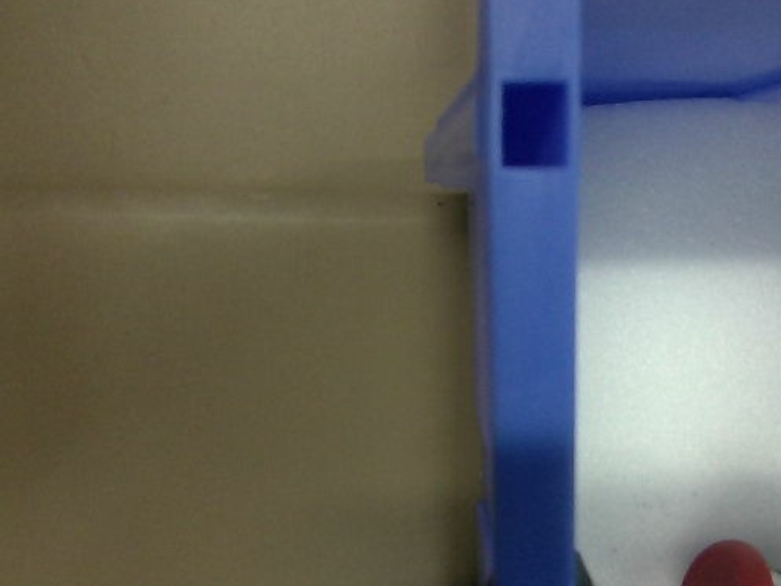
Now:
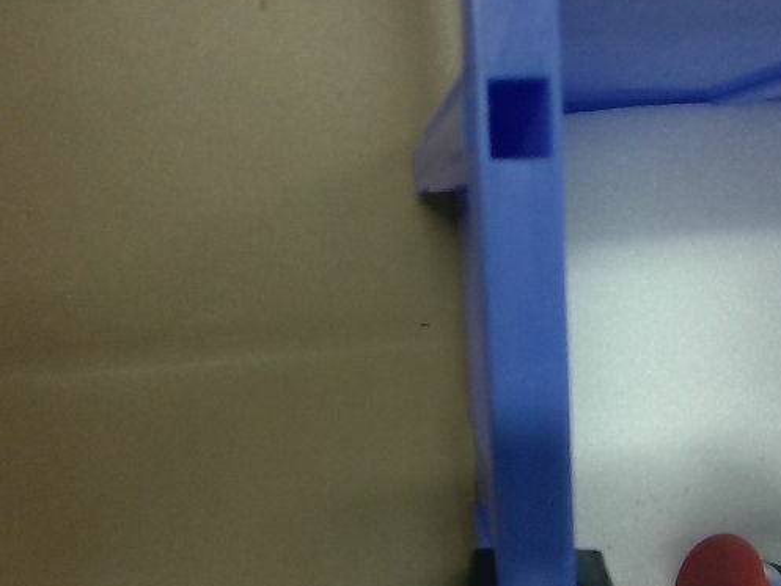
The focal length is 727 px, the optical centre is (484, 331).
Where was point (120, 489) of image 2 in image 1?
[143, 325]
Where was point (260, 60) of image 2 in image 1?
out of view
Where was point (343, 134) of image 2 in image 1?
[381, 11]
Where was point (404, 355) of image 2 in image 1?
[418, 227]
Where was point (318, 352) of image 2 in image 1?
[339, 215]
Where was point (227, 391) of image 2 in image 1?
[251, 243]
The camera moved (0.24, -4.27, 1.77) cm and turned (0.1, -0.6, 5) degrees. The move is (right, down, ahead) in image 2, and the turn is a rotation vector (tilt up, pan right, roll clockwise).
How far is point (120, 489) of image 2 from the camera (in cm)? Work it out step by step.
In image 1: (143, 325)
Lens distortion: small
With the camera's turn undone = (143, 325) rotated by (-0.1, 0.6, -5) degrees = (153, 356)
Parallax in y = 356 - 489 = -133 px
Pixels from centre = 356 - 331 = 25 px
Depth = (focal length · move down - pixels from centre · move ahead) / parallax = (727 · (-4.27) - 25 · 1.77) / (-133) = (-3104.29 - 44.25) / (-133) = -3148.54 / (-133) = 23.7 cm
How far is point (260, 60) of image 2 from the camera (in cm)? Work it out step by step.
In image 1: out of view, so can't triangulate
Estimated depth ≈ 22.1 cm
